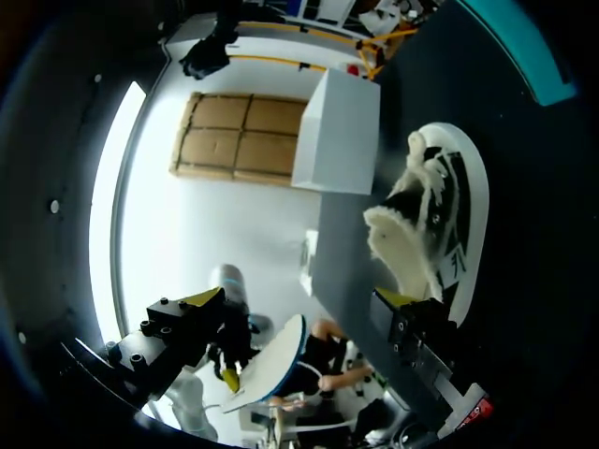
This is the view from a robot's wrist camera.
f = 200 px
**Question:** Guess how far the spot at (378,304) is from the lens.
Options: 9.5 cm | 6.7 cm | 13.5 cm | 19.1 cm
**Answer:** 9.5 cm

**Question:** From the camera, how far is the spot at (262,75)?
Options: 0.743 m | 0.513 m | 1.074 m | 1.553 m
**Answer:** 1.553 m

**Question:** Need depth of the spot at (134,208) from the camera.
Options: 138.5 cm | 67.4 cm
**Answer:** 138.5 cm

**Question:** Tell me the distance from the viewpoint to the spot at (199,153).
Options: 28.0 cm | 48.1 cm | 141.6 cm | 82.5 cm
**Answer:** 141.6 cm

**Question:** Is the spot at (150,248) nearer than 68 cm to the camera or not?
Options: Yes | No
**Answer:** No

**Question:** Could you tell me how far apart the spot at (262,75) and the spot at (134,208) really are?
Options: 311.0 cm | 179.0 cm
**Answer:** 179.0 cm

